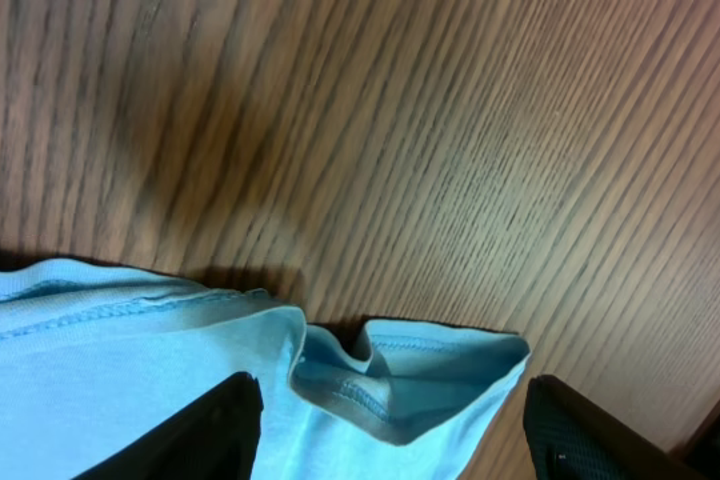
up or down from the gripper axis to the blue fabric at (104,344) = down
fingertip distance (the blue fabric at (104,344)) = 117 mm
